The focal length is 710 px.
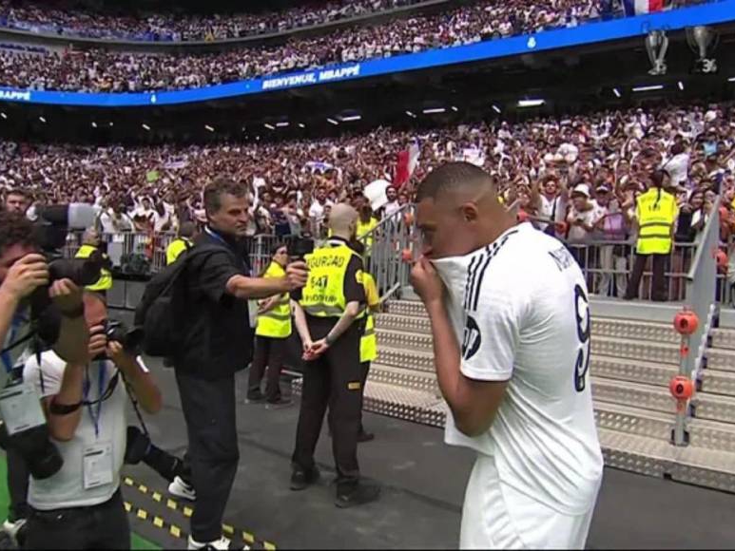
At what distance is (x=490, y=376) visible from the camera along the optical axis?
1772mm

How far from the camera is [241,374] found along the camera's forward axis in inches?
366

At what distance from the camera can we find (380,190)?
10967mm

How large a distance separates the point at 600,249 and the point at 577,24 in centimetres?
1505

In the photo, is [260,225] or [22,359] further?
[260,225]

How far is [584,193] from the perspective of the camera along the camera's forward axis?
8.68 meters

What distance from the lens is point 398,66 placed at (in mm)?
25863

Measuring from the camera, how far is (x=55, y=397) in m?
2.64

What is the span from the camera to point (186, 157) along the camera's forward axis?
107ft

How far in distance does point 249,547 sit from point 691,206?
20.9 ft

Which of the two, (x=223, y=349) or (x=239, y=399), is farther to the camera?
(x=239, y=399)

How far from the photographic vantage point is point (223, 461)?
12.1ft

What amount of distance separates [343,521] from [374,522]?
20cm

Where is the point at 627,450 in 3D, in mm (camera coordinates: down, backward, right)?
(1360, -5492, 2013)

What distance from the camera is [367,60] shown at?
27.3 meters

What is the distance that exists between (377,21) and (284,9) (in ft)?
32.1

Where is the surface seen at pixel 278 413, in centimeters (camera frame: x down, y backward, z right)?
(140, -719, -90)

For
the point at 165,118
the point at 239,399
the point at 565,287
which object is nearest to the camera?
the point at 565,287

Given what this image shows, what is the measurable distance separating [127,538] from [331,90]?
1132 inches

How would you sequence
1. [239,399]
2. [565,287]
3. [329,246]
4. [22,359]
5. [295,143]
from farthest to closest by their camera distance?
[295,143], [239,399], [329,246], [22,359], [565,287]

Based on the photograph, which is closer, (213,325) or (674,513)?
(213,325)

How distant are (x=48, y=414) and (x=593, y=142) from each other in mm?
14541

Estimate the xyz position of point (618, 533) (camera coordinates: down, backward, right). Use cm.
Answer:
(54, -148, 52)
